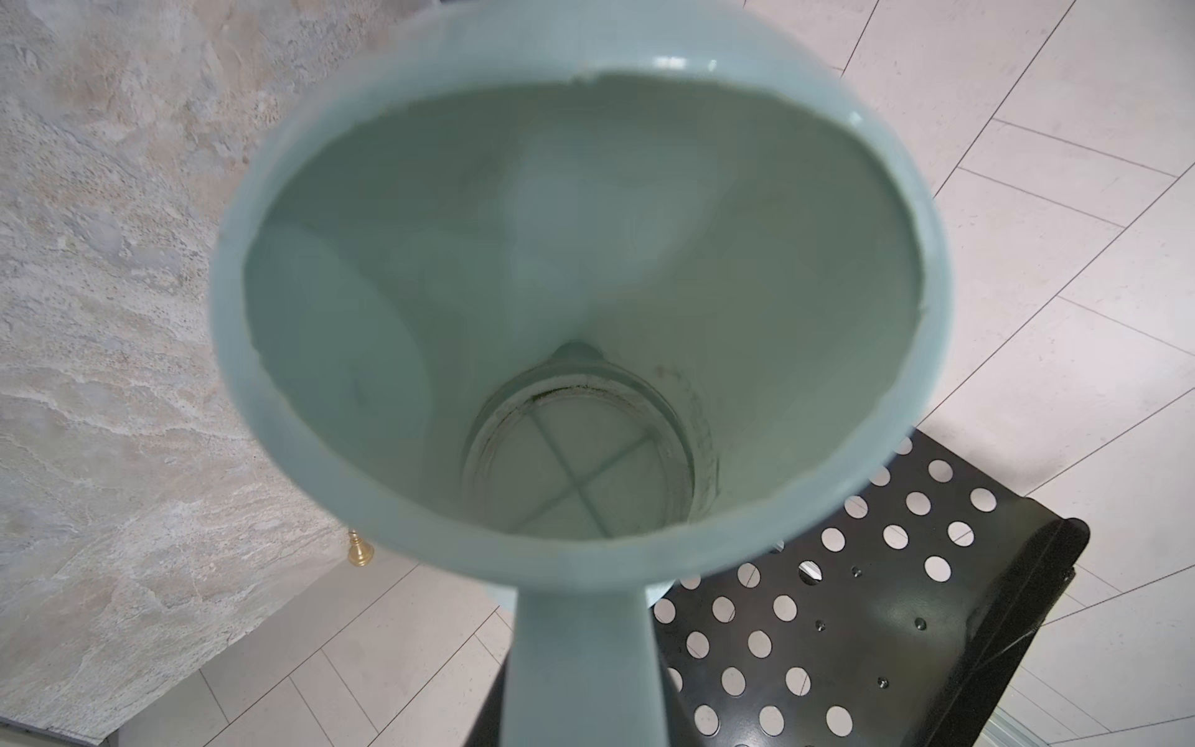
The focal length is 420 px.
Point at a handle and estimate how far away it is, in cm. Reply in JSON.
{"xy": [582, 696], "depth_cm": 5.1}
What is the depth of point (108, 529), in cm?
29.3
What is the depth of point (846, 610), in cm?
42.0
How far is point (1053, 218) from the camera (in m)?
0.364
